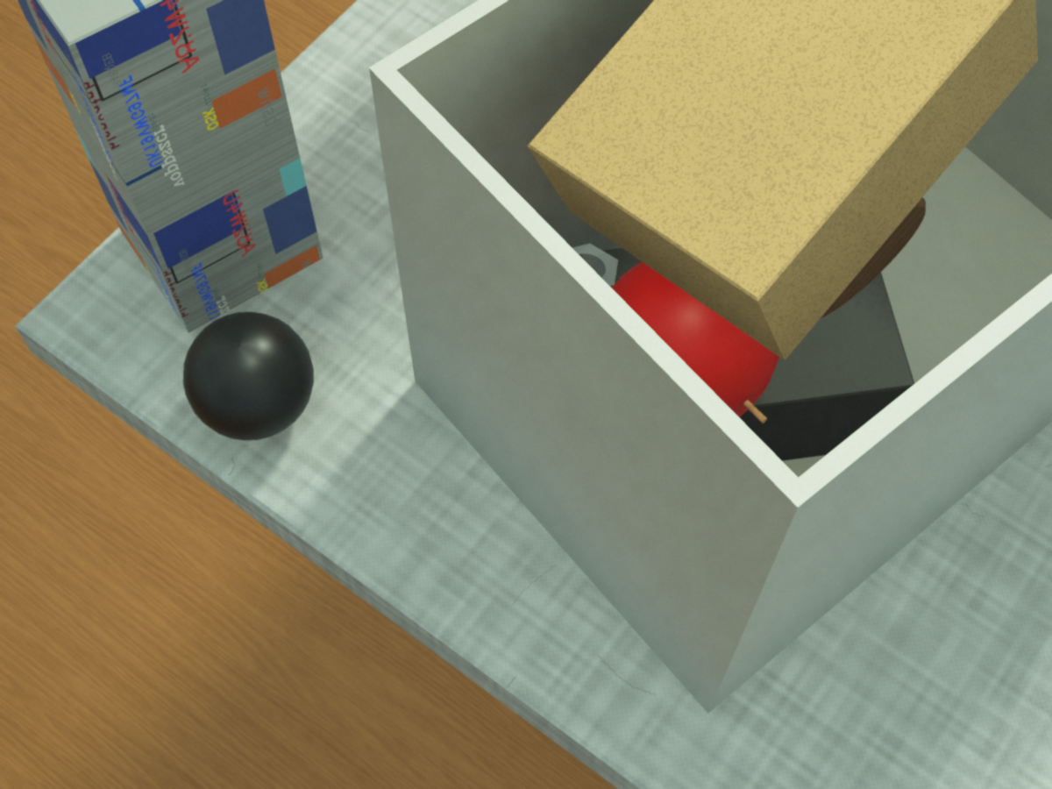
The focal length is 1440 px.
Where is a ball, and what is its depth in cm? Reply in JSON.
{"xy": [248, 376], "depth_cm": 60.7}
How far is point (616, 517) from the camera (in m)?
0.54
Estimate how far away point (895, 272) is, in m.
0.69
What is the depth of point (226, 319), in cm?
62.2
